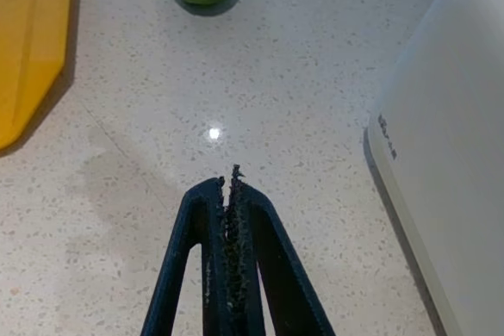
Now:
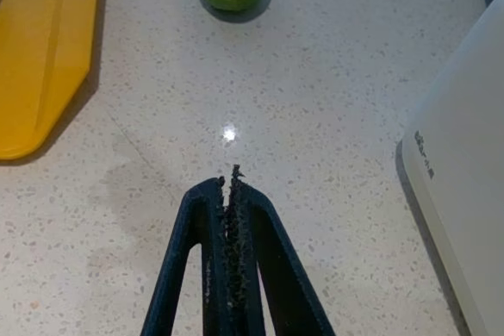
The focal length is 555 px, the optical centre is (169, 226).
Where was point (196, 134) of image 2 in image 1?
[169, 124]
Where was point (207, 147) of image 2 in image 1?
[180, 136]
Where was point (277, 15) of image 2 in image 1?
[248, 8]
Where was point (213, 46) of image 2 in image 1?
[185, 38]
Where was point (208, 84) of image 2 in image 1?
[180, 76]
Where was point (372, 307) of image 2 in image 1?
[342, 284]
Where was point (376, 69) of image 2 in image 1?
[343, 58]
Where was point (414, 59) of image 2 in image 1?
[381, 47]
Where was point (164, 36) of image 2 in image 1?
[138, 30]
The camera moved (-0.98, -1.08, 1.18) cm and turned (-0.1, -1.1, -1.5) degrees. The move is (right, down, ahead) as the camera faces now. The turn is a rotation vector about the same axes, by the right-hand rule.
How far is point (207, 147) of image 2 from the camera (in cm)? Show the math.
Match in image 1: (180, 136)
Lens distortion: small
With the camera's turn undone = (180, 136) rotated by (0.1, 1.1, 1.5) degrees = (193, 135)
Shift in x = 193 - 207 = -14 px
Pixels from centre = 193 - 169 = 24 px
Depth = (focal length · move right - pixels from centre · move ahead) / shift = (555 · (-0.98) - 24 · 1.18) / (-14) = (-543.9 - 28.32) / (-14) = -572.22 / (-14) = 40.9 cm
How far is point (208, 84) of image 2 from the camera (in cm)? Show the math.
Match in image 1: (180, 76)
Lens distortion: small
With the camera's turn undone = (180, 76) rotated by (0.1, 1.1, 1.5) degrees = (195, 75)
Shift in x = 195 - 208 = -13 px
Pixels from centre = 195 - 169 = 26 px
Depth = (focal length · move right - pixels from centre · move ahead) / shift = (555 · (-0.98) - 26 · 1.18) / (-13) = (-543.9 - 30.68) / (-13) = -574.58 / (-13) = 44.2 cm
